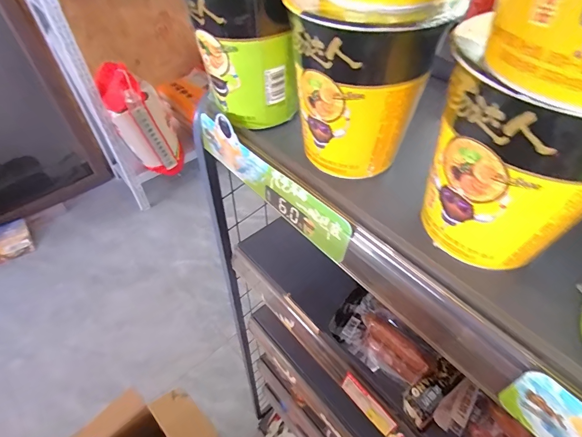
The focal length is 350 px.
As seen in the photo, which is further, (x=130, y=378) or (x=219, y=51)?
(x=130, y=378)

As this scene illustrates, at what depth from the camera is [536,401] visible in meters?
0.18

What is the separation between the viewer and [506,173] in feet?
0.53

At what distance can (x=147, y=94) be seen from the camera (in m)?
1.61

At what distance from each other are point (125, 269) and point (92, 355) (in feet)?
1.30

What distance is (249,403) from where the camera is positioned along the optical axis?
1.24 meters

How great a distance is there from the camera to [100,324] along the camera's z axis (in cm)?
160.5

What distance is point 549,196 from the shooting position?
160 mm

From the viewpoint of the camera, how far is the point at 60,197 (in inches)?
80.02

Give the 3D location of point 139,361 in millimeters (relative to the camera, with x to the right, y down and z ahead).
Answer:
(-651, 615, 1503)

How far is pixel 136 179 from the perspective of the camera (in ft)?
5.96

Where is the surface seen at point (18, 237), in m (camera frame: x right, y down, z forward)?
(-1.326, 0.093, 1.696)

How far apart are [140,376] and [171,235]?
670 millimetres

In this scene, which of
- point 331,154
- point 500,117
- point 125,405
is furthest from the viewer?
point 125,405

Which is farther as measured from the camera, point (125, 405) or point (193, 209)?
point (193, 209)

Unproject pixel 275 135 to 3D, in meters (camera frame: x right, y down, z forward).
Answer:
(-0.015, -0.079, 0.329)

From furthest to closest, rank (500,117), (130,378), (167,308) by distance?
(167,308)
(130,378)
(500,117)

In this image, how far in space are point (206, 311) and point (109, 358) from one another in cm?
45.7

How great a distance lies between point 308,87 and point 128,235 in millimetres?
1757

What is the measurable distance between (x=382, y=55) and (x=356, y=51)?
0.02 meters

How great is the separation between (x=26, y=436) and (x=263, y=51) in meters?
1.85

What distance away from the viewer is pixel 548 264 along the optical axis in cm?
21.2
